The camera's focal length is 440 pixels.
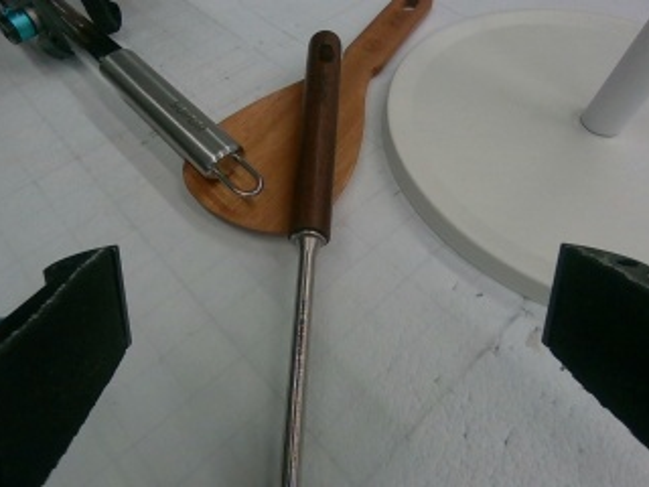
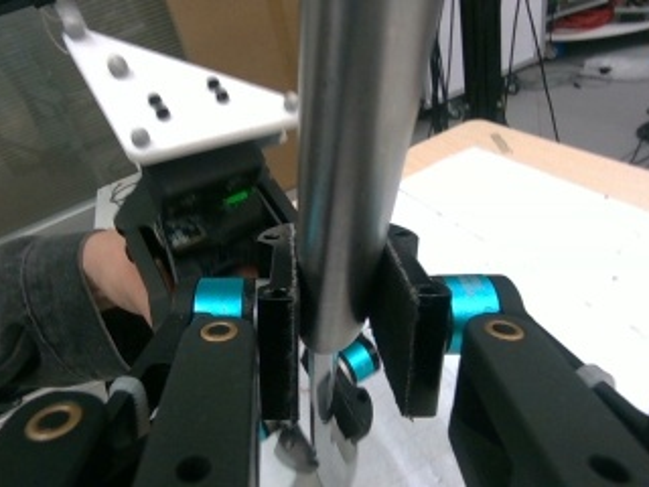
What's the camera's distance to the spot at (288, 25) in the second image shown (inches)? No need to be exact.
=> Approximately 68 inches
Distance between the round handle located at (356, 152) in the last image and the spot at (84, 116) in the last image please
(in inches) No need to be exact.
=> Approximately 99 inches
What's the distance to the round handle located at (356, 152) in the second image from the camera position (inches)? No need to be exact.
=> Approximately 3 inches
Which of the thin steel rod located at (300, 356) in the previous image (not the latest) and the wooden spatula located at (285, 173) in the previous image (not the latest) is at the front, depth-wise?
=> The thin steel rod
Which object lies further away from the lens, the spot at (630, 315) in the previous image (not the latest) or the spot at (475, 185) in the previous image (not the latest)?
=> The spot at (475, 185) in the previous image (not the latest)
